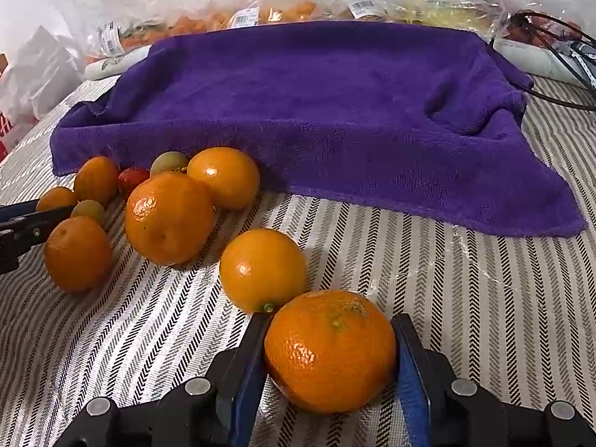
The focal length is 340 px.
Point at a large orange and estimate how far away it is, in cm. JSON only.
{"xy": [328, 347], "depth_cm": 9.2}
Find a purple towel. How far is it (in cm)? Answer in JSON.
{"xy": [405, 118], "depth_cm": 20.8}
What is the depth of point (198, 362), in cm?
12.1
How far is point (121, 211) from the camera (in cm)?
18.7
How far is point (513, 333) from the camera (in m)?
0.119
